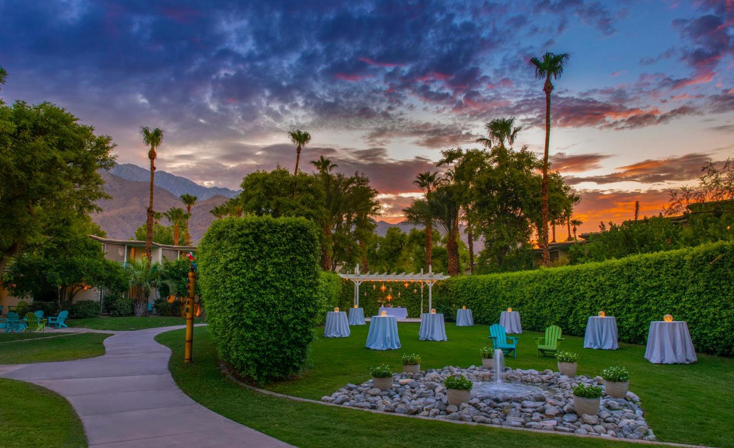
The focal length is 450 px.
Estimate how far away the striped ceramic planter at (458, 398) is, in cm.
669.5
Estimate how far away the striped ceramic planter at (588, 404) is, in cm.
617.6
